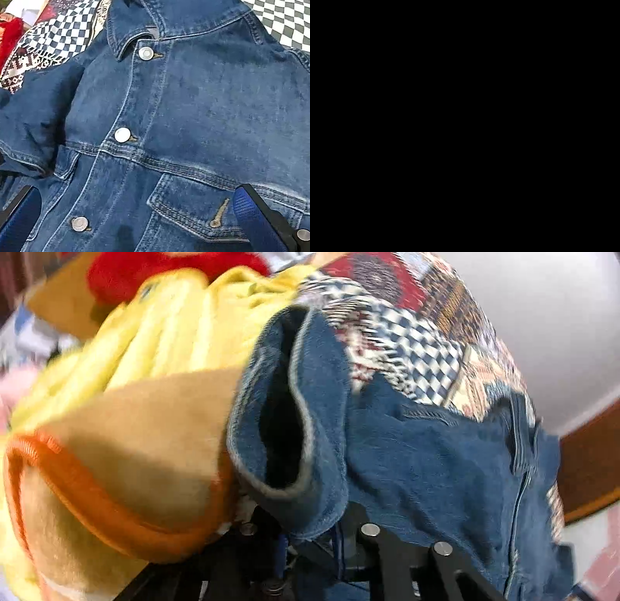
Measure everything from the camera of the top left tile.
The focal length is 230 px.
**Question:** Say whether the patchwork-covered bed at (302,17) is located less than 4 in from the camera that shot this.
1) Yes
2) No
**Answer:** 2)

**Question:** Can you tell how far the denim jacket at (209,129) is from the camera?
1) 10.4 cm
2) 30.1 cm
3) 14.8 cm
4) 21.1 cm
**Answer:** 4)

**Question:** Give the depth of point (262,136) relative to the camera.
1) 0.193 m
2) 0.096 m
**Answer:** 1)

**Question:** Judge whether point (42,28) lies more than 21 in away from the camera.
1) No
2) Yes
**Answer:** 1)

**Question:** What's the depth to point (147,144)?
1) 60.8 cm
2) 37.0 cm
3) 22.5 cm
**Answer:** 3)

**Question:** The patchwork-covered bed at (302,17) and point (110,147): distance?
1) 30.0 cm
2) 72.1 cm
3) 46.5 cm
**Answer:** 1)

